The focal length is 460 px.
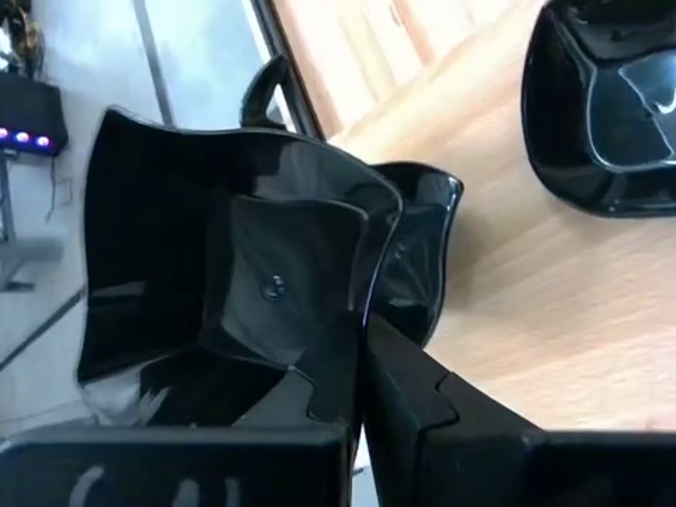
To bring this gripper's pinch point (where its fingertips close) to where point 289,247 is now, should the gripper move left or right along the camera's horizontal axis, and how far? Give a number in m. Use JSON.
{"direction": "left", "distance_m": 0.022}

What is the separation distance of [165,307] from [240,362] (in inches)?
1.33

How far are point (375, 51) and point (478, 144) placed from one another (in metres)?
0.27

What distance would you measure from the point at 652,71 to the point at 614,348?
0.371 feet

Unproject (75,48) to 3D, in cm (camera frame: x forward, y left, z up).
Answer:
(291.0, 172.1, 134.3)

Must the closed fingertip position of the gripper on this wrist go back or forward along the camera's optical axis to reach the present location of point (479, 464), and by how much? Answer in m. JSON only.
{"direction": "back", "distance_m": 0.062}

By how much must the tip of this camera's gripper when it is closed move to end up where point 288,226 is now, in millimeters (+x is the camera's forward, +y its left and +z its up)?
(42, 23, 29)

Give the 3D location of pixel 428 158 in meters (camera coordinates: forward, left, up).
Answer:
(0.250, -0.049, 0.052)

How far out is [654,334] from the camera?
18.6 centimetres

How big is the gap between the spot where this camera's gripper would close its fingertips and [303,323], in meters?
0.04

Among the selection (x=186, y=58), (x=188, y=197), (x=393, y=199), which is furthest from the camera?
(x=186, y=58)

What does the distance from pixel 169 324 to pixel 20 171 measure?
12.904ft

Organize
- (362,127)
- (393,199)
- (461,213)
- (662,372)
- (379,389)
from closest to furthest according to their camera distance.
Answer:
(379,389) → (393,199) → (662,372) → (461,213) → (362,127)

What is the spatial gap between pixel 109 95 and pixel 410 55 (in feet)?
8.78

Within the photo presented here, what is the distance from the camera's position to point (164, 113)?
223.6 centimetres

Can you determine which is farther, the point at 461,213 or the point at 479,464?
the point at 461,213

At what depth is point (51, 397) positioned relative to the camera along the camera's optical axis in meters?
2.88

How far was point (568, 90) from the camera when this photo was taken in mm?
194

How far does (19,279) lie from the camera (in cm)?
329.8

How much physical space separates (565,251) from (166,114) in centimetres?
233.5

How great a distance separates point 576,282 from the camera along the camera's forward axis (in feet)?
0.67

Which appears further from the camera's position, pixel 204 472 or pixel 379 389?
pixel 379 389

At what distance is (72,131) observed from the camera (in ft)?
9.45

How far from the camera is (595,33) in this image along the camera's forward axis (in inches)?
7.38

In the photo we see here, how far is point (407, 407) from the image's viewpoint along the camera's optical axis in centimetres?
6.7

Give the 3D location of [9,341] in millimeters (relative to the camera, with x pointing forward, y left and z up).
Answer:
(3413, 2555, -683)

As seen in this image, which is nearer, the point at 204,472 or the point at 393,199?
the point at 204,472
